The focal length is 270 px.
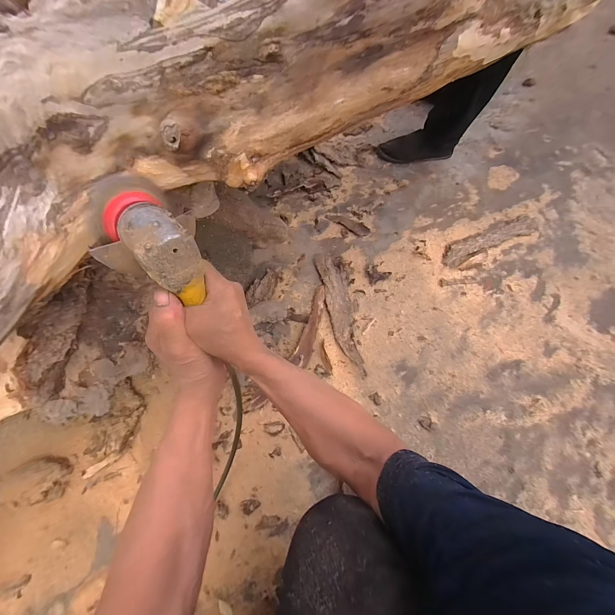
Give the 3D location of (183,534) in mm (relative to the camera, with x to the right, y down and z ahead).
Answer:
(-123, 225, 263)

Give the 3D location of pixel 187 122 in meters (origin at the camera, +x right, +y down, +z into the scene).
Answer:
(-0.113, -0.175, 0.250)

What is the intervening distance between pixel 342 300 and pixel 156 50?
64.1cm

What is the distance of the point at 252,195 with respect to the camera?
0.97 metres

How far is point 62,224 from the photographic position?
0.945 ft

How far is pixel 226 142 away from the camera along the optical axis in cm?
26.9

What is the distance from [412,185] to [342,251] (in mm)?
403

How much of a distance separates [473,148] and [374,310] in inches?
31.81

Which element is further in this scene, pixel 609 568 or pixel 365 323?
pixel 365 323

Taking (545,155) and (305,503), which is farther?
(545,155)

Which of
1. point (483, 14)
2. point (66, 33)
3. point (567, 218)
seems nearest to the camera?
point (483, 14)

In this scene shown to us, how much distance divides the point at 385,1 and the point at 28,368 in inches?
24.06

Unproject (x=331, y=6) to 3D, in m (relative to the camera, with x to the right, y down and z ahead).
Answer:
(0.021, -0.260, 0.229)

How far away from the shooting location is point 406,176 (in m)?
0.99

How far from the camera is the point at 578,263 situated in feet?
2.79

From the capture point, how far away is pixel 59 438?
68.0 centimetres

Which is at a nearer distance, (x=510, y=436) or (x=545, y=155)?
(x=510, y=436)

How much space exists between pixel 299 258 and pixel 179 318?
24.28 inches

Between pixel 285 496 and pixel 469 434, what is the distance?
1.541ft

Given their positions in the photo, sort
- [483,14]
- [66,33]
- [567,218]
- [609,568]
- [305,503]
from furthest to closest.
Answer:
[567,218] > [305,503] > [66,33] > [483,14] > [609,568]

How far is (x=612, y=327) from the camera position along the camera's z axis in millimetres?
753

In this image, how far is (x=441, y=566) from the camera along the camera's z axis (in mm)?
214

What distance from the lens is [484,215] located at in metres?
0.91
